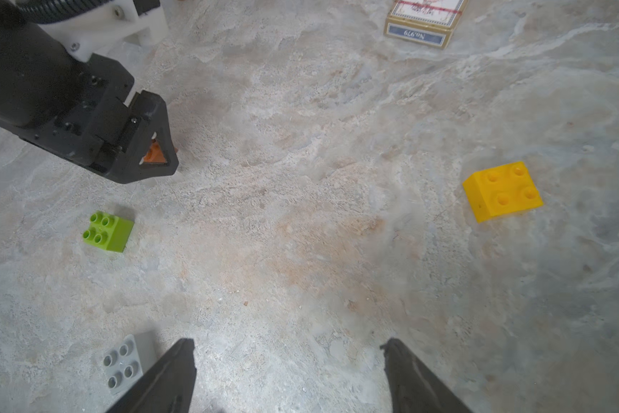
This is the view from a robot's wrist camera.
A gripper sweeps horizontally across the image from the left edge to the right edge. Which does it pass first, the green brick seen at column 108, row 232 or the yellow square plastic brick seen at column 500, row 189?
the green brick
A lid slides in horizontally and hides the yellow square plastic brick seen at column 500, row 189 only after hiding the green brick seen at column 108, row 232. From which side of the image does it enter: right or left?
left
